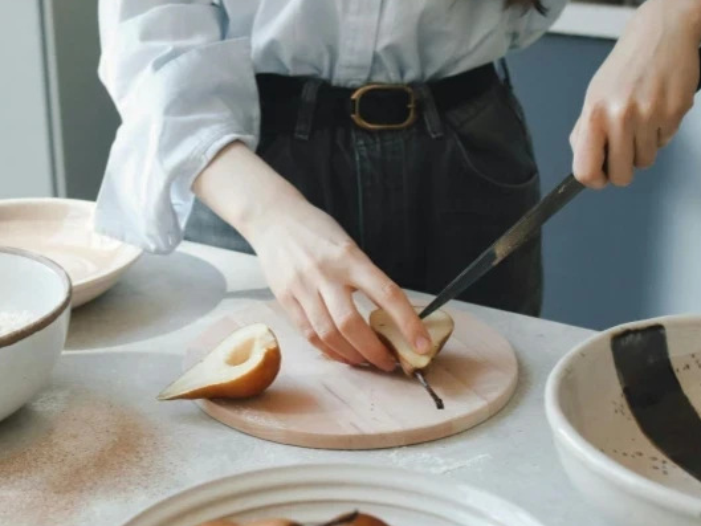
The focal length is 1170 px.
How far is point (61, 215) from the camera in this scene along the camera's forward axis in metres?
1.15

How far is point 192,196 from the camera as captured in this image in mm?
1035

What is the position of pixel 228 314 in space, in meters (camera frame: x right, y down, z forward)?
(-0.11, 0.04, 1.01)

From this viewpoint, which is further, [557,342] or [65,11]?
[65,11]

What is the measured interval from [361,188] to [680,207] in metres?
0.97

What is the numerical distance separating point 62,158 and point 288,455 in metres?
1.78

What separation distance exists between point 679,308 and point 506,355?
1.23 metres

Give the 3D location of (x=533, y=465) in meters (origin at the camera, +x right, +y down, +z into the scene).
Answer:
(0.12, 0.13, 0.78)

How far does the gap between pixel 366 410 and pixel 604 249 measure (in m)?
1.35

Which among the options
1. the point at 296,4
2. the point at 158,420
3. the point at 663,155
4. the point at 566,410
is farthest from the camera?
the point at 663,155

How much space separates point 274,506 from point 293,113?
0.61 metres

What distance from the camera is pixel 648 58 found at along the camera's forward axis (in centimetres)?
91

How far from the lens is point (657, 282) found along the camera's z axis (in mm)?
2066

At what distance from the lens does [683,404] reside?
78 centimetres

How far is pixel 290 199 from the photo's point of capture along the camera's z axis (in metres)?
0.95

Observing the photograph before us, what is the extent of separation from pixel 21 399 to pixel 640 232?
146 centimetres

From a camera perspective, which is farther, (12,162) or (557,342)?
(12,162)

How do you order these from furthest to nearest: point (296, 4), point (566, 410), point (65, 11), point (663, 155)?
point (65, 11) → point (663, 155) → point (296, 4) → point (566, 410)

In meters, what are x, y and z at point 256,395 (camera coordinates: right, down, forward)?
(-0.07, 0.10, 0.85)

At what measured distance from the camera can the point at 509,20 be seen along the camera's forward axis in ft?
3.91

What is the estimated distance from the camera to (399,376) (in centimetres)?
89

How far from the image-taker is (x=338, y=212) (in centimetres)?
121

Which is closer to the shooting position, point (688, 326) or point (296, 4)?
point (688, 326)
